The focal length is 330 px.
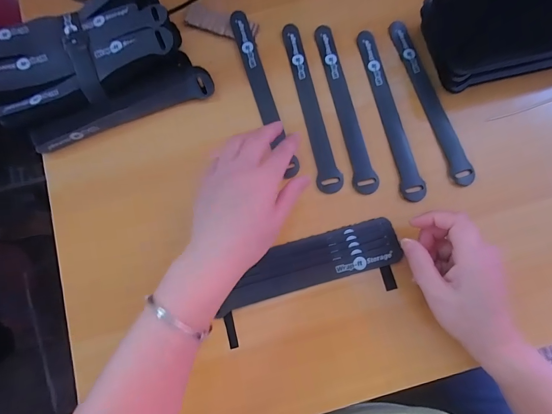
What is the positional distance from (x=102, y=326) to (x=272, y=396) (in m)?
0.227

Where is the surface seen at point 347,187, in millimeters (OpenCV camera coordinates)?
(76, -20, 348)

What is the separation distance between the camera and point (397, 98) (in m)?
0.370

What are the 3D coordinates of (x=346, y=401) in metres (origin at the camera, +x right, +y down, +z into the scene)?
(0.091, 0.249, 0.425)

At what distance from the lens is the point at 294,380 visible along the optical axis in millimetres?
441

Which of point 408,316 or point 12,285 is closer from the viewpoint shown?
point 408,316

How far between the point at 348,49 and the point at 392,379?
40.7 cm

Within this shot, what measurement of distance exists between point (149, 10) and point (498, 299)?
17.65 inches

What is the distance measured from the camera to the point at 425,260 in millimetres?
285

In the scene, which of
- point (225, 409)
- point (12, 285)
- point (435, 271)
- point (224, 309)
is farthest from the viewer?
point (12, 285)

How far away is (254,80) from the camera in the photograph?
388 millimetres

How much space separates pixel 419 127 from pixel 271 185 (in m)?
0.192

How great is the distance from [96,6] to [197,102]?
157 millimetres

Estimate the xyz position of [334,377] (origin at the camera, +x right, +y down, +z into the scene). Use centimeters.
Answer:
(7.8, 22.4, 43.6)

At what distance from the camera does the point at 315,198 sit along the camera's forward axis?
348 millimetres

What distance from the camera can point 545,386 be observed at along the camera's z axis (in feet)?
0.852

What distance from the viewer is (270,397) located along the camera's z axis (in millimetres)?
432

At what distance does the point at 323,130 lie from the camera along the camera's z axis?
0.366 m

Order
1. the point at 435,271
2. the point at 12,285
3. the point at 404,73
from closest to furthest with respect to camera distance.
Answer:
the point at 435,271 → the point at 404,73 → the point at 12,285

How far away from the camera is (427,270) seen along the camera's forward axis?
28.3 centimetres

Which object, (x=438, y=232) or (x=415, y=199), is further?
(x=415, y=199)

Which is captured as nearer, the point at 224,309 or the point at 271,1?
the point at 224,309

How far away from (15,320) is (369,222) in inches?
28.91
